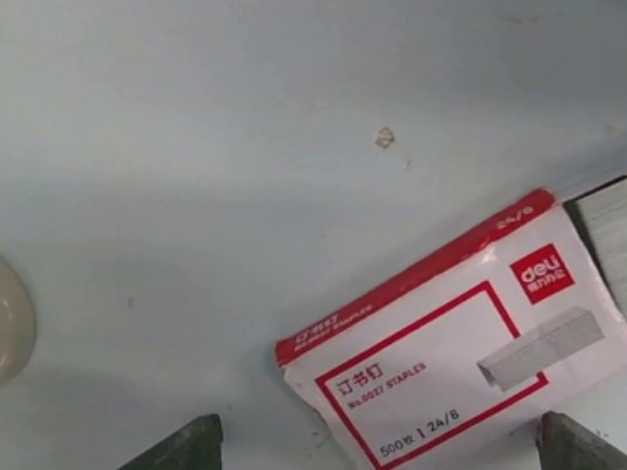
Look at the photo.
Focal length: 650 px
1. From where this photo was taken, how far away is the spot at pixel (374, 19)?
4.8 in.
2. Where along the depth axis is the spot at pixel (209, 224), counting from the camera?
The depth is 5.5 in.
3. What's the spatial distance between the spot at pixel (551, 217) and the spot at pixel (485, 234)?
Close to 0.5 in.
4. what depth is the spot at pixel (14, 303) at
Around 5.8 in.
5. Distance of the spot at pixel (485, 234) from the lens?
It's roughly 5.0 in from the lens.
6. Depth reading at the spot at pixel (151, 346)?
I'd estimate 5.9 in.
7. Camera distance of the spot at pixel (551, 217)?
4.8 in, roughly.
